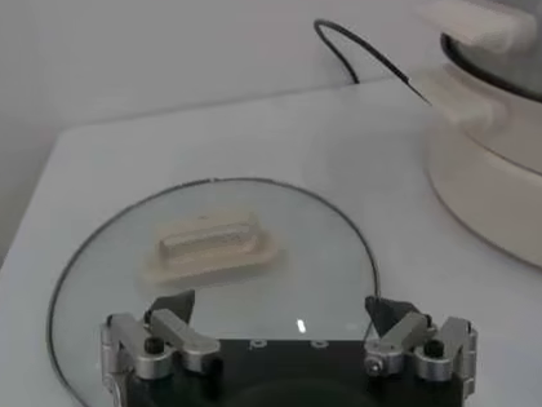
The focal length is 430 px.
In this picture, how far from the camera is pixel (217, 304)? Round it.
around 35 centimeters
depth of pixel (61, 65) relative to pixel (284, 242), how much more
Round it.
around 17 centimeters
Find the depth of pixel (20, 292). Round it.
around 38 centimeters
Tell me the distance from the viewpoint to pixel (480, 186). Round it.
around 37 centimeters
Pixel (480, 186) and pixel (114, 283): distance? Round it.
around 33 centimeters
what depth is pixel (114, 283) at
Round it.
around 37 centimeters
